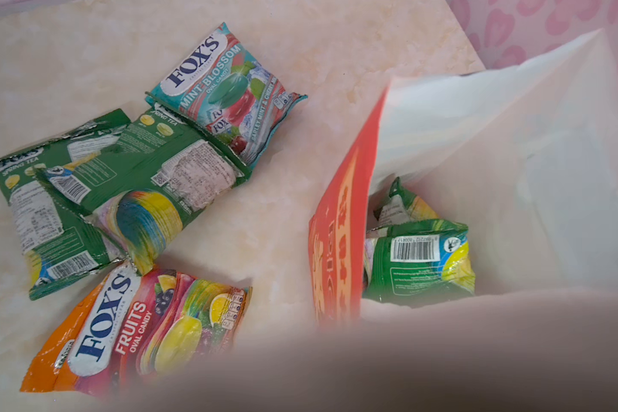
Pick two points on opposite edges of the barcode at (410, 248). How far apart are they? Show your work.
Real size ≈ 3.4 cm
Edges: (391, 250), (439, 247)
Size in pixels = √((439 - 391)² + (250 - 247)²) = 48 px
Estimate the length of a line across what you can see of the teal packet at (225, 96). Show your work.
Real size ≈ 13.7 cm
Edges: (183, 59), (271, 137)
Size in pixels = √((271 - 183)² + (137 - 59)²) = 118 px
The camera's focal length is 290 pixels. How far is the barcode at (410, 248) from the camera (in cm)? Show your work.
Distance = focal length × real size / size in pixels = 290 × 3.4 / 48 = 20.5 cm
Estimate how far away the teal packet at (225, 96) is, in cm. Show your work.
Distance = focal length × real size / size in pixels = 290 × 13.7 / 118 = 33.7 cm
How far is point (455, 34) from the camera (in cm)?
48.0
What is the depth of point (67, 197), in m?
0.26
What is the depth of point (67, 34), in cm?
35.1
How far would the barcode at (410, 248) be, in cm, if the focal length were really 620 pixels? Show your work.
Distance = focal length × real size / size in pixels = 620 × 3.4 / 48 = 43.9 cm
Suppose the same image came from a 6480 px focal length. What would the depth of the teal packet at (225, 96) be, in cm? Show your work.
Distance = focal length × real size / size in pixels = 6480 × 13.7 / 118 = 752.3 cm
